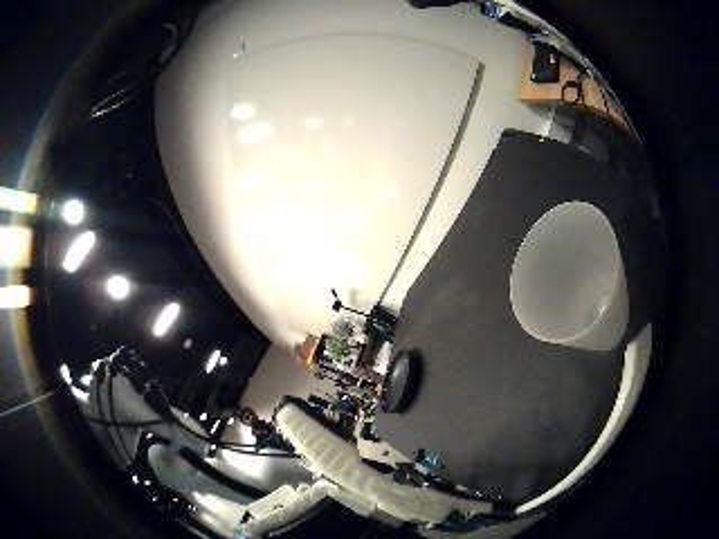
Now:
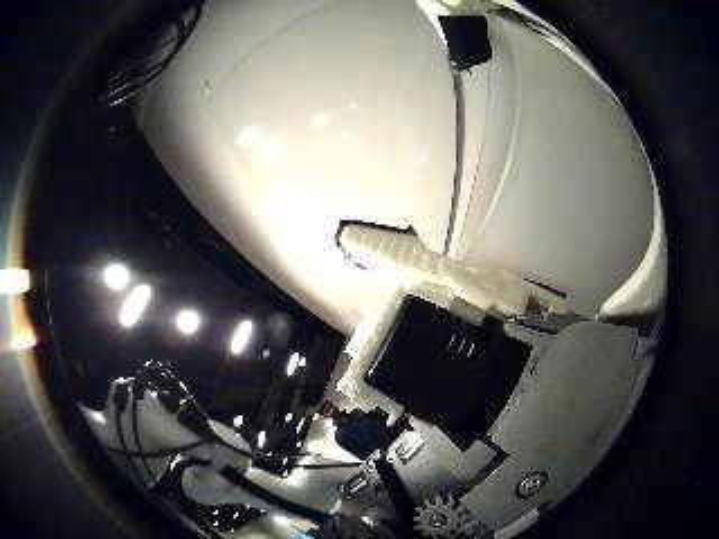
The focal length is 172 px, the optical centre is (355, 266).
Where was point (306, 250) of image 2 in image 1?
[259, 246]
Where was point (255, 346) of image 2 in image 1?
[178, 333]
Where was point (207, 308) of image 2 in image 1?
[139, 279]
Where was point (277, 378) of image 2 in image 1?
[194, 373]
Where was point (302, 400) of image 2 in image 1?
[217, 402]
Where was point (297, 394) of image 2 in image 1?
[213, 394]
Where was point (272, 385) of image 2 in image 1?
[189, 379]
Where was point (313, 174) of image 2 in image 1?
[296, 177]
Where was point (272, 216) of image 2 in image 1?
[237, 202]
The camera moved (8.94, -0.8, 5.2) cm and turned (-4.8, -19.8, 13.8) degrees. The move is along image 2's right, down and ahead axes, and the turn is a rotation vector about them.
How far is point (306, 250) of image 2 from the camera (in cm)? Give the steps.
Same point in image 1: (259, 246)
Lens distortion: too large to triangulate
Depth ~ 165.8 cm
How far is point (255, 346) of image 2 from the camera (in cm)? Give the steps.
Same point in image 1: (178, 333)
Lens distortion: too large to triangulate
Depth ~ 333.1 cm
